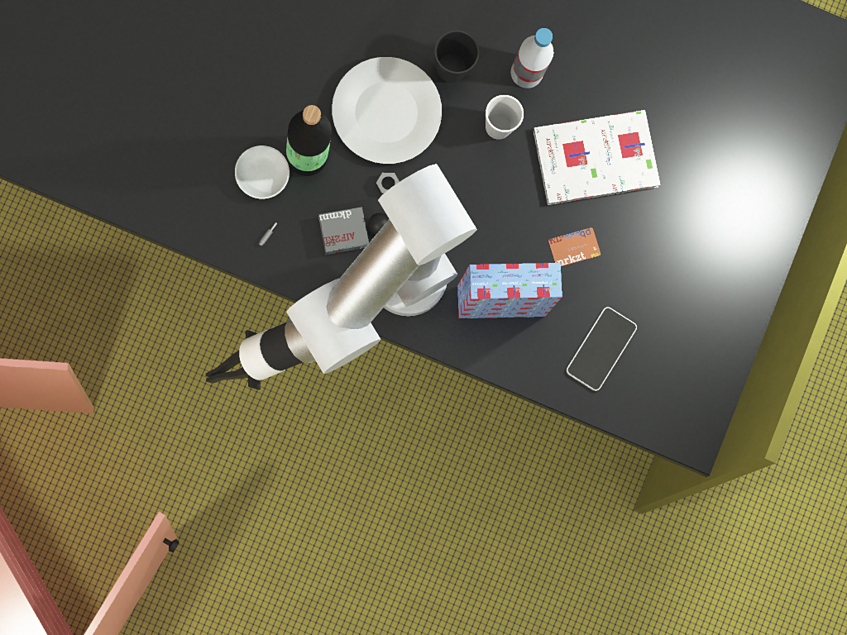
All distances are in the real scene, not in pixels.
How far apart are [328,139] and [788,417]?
926 millimetres

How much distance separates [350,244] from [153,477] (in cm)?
92.6

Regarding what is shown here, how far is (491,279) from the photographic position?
143.68 inches

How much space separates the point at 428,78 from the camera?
3.90 meters

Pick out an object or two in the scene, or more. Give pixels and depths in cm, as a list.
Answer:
- bowl [261,172]: 385.8 cm
- box [509,290]: 364.9 cm

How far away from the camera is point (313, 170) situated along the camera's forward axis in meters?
3.83

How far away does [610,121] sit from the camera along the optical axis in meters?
3.91

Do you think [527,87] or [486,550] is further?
[486,550]

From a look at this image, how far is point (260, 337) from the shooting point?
137.56 inches

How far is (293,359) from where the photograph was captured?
346.0 centimetres

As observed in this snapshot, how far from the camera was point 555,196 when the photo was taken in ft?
12.73

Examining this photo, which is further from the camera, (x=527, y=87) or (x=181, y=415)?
(x=181, y=415)

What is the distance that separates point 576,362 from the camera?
3846 millimetres

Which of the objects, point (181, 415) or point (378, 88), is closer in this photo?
point (378, 88)

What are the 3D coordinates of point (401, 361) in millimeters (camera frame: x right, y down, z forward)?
(-47, 95, 4577)

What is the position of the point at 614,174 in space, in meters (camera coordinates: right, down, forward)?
(0.351, -0.262, 3.897)

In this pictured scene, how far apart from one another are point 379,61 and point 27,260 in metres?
1.06

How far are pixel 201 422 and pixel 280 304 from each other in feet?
1.00
